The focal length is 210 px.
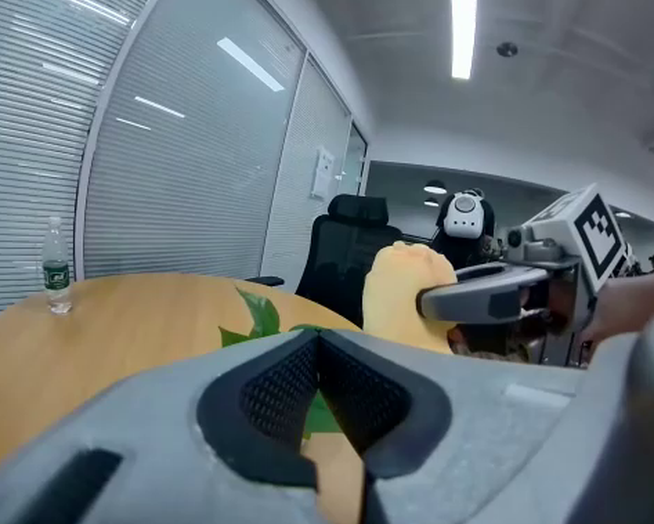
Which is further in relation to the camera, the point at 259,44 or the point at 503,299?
the point at 259,44

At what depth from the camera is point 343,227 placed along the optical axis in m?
1.13

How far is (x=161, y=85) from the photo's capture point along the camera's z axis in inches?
20.24

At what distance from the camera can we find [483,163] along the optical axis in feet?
7.91

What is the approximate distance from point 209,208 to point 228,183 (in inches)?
7.18

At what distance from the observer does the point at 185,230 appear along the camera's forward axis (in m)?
0.88

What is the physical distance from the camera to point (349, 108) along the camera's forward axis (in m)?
1.98

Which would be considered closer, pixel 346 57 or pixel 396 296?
pixel 396 296

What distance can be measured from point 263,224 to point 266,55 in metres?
1.13

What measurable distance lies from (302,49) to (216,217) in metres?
1.47

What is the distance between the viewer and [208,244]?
40.51 inches

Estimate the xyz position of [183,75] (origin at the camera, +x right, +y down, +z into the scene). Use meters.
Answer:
(-0.632, -0.794, 0.570)

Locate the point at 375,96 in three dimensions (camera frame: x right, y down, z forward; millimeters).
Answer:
(803, -2584, 2629)

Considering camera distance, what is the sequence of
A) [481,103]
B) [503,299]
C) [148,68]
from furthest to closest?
[481,103] → [148,68] → [503,299]

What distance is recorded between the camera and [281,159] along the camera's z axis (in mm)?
1339

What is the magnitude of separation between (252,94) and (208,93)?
1.028 feet

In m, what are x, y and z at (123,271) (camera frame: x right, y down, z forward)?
(-0.845, 0.073, 0.665)

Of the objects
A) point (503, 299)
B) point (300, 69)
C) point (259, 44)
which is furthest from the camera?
point (300, 69)

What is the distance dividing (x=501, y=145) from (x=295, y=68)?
3.03 metres

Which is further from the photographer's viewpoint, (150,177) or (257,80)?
(257,80)

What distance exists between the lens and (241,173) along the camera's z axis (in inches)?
42.48

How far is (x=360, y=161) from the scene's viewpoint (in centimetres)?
290.4

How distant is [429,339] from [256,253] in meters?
1.37
